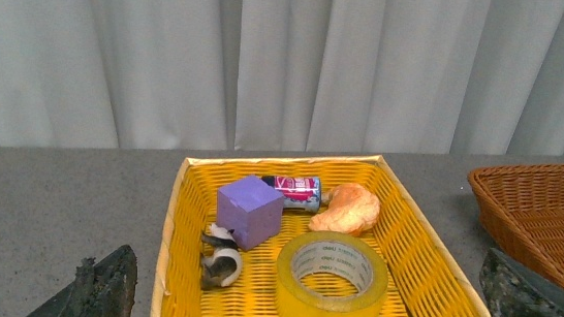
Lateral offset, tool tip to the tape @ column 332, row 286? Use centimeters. right by 6.2 cm
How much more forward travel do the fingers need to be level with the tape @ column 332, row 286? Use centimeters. 26.0 cm
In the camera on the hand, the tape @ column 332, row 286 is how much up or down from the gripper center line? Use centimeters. down by 25.8 cm
